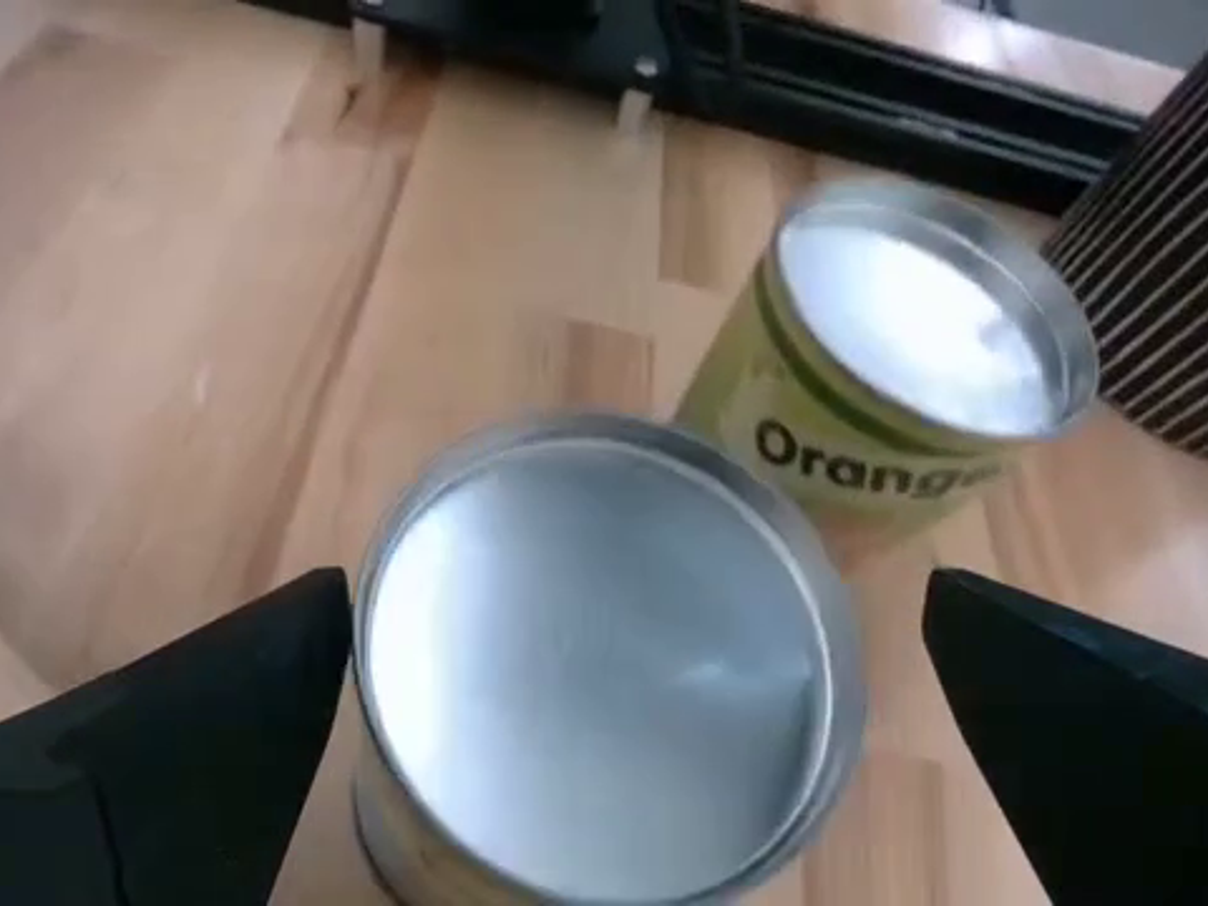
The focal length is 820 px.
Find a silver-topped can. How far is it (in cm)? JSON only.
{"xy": [592, 668], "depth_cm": 10.5}
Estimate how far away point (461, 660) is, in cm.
10.1
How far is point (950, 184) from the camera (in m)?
0.347
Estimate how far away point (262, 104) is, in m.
0.285
